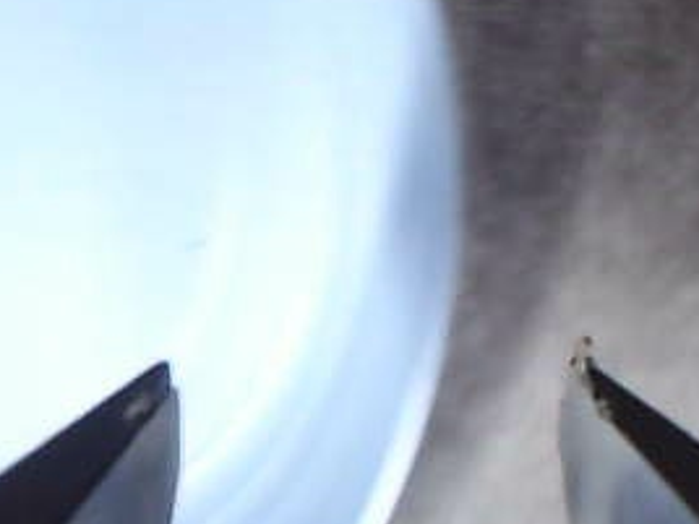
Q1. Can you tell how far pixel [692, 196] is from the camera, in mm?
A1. Estimated at 153mm.

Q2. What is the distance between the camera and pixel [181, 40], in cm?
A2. Its depth is about 17.2cm.

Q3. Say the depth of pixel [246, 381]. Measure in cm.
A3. I'd estimate 17.9cm.

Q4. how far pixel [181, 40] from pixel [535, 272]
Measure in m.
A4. Around 0.062m.

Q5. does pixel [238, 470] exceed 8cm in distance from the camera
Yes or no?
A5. Yes.

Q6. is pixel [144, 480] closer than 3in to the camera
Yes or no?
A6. No.

